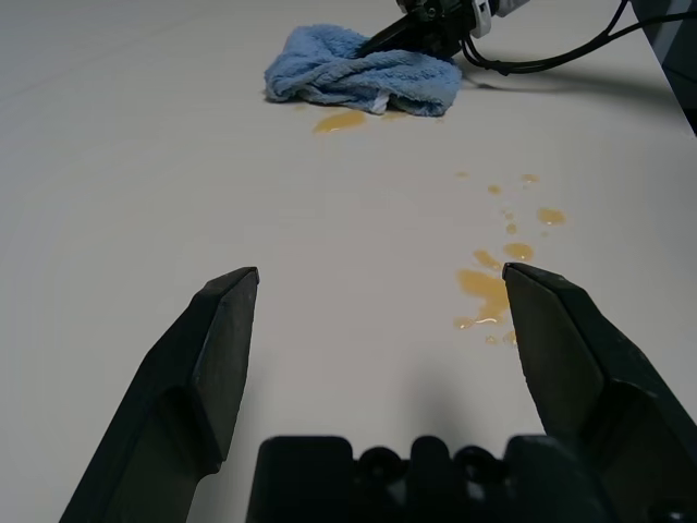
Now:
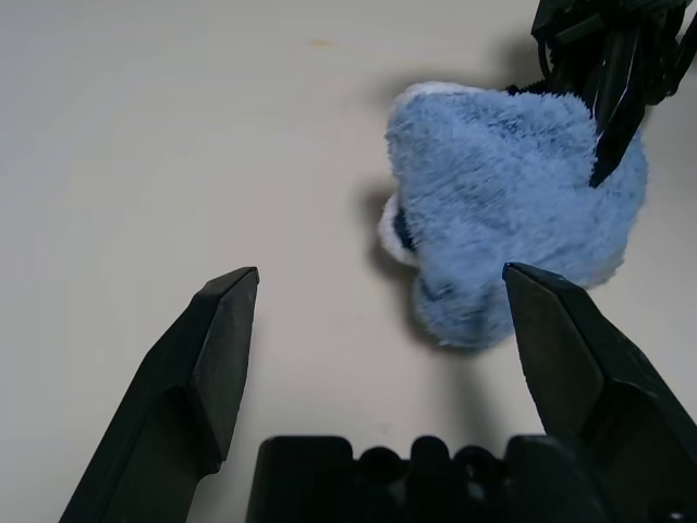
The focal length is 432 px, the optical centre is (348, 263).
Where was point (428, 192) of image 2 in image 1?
moved
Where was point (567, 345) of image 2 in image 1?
on the gripper
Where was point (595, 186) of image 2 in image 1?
moved
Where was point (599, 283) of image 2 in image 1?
hidden
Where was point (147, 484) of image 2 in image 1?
on the gripper
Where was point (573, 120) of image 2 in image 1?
moved
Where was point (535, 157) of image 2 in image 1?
moved
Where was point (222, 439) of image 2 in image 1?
on the gripper
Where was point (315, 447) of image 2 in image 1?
on the gripper
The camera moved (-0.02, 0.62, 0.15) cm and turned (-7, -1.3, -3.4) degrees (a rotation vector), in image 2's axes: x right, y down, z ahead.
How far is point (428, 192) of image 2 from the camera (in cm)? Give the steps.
Match in image 1: it moved, so can't triangulate
Depth ≈ 15.8 cm
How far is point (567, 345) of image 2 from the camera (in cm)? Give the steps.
Match in image 1: it moves with the camera, so can't triangulate
Depth ≈ 9.3 cm
